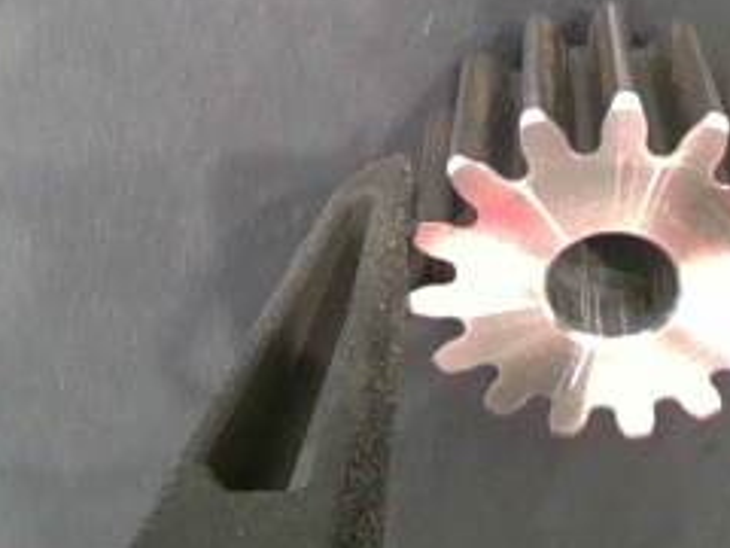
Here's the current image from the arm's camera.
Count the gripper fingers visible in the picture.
There is one gripper finger visible.
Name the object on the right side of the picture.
A shiny metal gear
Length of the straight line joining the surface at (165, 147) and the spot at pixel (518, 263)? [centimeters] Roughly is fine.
About 6 centimeters.
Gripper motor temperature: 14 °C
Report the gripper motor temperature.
The gripper motor temperature is 14 °C.
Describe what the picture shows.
A dark gripper finger with a tapered opening is beside a shiny toothed metal gear with a round central hole, against a plain grey surface.
